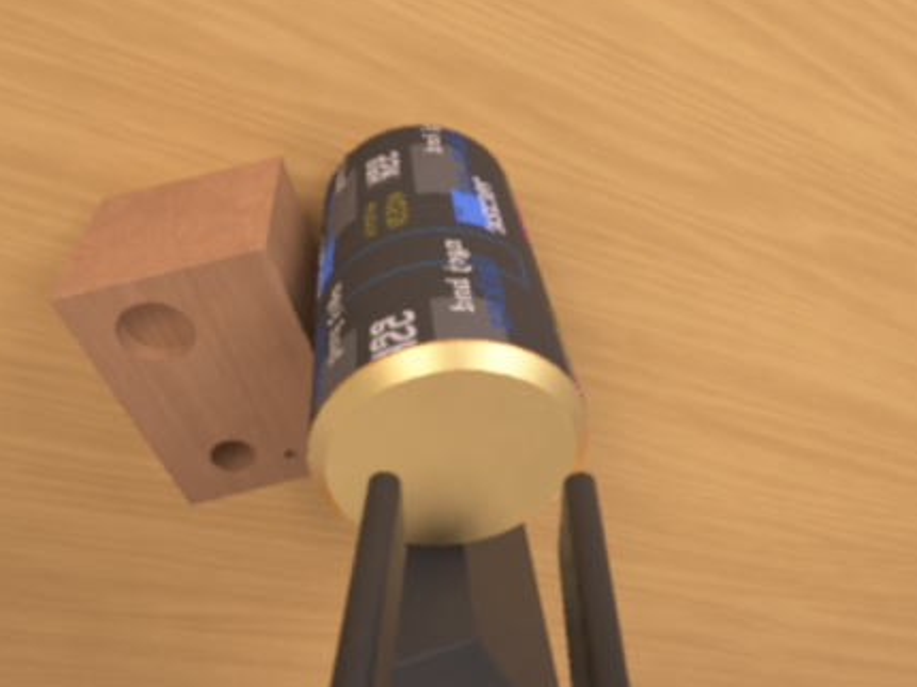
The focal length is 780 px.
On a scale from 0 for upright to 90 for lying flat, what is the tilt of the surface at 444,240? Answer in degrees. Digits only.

0

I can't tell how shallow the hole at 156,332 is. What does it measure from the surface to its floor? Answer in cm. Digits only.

0.6

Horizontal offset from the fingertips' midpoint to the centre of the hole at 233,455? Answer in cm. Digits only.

11.2

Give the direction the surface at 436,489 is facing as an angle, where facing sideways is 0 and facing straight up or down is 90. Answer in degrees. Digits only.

90

